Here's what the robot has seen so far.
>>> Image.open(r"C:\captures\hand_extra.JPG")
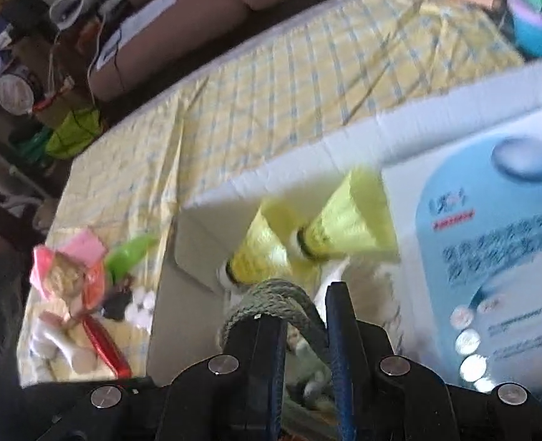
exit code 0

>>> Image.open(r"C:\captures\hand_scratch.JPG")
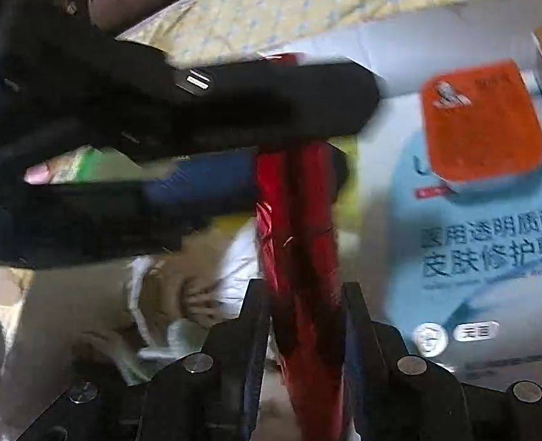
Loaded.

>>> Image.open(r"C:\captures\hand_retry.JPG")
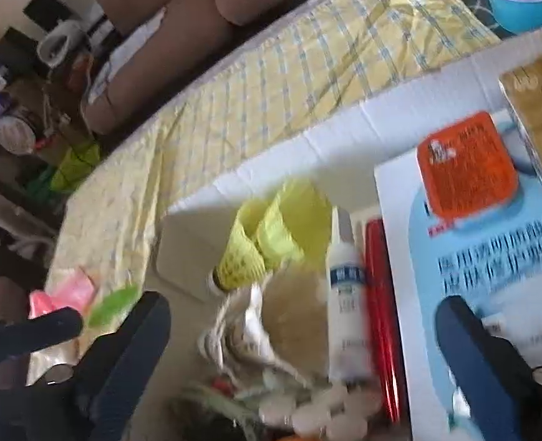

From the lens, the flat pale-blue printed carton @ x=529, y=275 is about 0.134 m away.
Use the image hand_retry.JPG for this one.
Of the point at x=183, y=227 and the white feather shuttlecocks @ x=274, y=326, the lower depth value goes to the white feather shuttlecocks @ x=274, y=326.
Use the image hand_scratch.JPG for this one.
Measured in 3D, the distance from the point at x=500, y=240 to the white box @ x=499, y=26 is 0.087 m.
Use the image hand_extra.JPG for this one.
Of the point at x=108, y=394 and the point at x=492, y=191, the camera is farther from the point at x=492, y=191.
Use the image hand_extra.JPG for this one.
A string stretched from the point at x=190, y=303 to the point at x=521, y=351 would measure 0.215 m.
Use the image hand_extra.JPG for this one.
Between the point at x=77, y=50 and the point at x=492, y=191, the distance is 1.332 m.
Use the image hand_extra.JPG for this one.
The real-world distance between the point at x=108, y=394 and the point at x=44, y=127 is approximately 1.900 m.
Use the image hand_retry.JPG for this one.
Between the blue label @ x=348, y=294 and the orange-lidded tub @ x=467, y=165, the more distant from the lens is the blue label.
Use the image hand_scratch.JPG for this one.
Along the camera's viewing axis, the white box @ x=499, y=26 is 0.121 m out.
